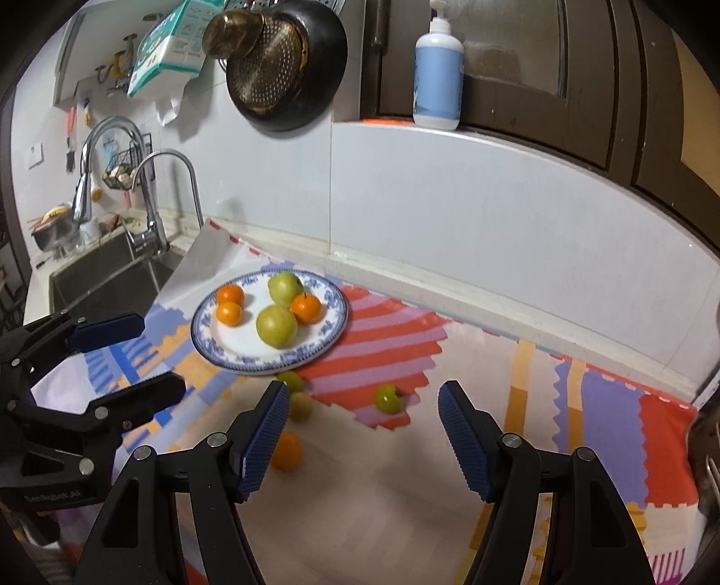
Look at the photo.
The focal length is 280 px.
**Question:** which way does the small orange at column 306, row 307 move in the image to get to the yellow-green fruit at column 301, row 401, up or down?
Options: up | down
**Answer:** down

**Question:** what move in the camera's directions, left/right, up/down and forward/back, gets the green tomato at column 388, row 398 to where the small orange at column 306, row 307 is?
Options: 96 mm to the left, 87 mm up and 93 mm forward | 96 mm to the right, 87 mm up and 93 mm forward | 96 mm to the left, 87 mm down and 93 mm forward | 96 mm to the right, 87 mm down and 93 mm forward
**Answer:** 96 mm to the left, 87 mm up and 93 mm forward

**Question:** Is the green tomato at column 388, row 398 less than 10 mm wide from edge to edge?
Options: Yes | No
**Answer:** No

